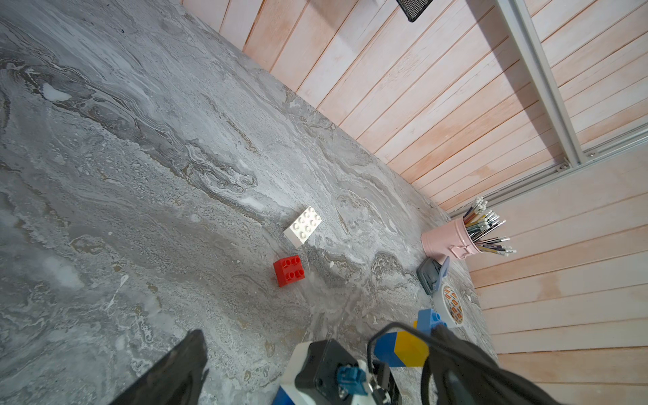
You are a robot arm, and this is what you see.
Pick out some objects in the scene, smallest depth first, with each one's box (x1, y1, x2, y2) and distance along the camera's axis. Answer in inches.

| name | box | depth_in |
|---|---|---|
| red toy brick | [274, 255, 305, 287] | 11.8 |
| blue and yellow block | [374, 309, 447, 367] | 12.7 |
| white toy brick | [284, 206, 322, 248] | 13.5 |
| dark gray plastic object | [416, 256, 450, 296] | 21.4 |
| pink metal bucket | [421, 218, 480, 263] | 21.9 |

